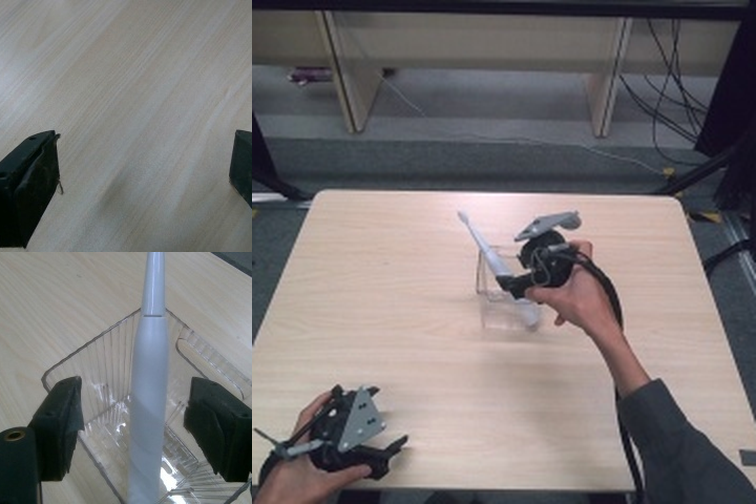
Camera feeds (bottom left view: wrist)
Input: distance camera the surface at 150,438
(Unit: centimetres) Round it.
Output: 14 centimetres
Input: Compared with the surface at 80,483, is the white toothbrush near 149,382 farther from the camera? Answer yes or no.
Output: no
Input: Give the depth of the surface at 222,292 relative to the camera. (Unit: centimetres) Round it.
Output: 33 centimetres
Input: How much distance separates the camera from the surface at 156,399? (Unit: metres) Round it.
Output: 0.14 metres
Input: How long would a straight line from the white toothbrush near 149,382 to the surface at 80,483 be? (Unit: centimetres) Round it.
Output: 12 centimetres
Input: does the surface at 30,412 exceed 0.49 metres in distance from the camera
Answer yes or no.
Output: no
